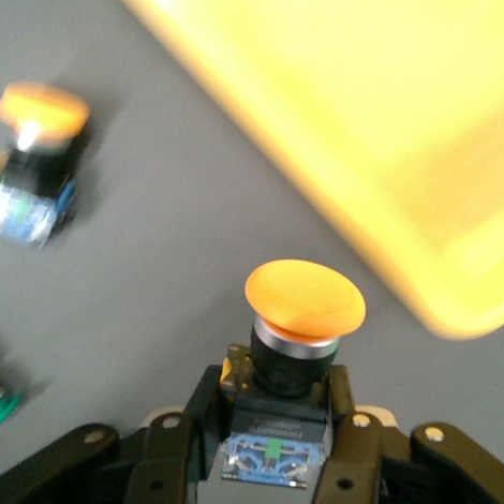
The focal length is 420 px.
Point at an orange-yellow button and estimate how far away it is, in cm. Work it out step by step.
Pixel: (307, 299)
Endpoints: (250, 275), (362, 322)
Size in the image = sqrt((362 - 250)^2 + (322 - 275)^2) = 121 px
Actual size: about 3.8 cm
Depth = focal length * actual size / size in the image = 420 * 3.8 / 121 = 13.2 cm
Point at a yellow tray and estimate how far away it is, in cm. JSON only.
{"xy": [453, 123], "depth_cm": 24.8}
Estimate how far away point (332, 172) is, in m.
0.23
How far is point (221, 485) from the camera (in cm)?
35.9
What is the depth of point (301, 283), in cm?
13.4
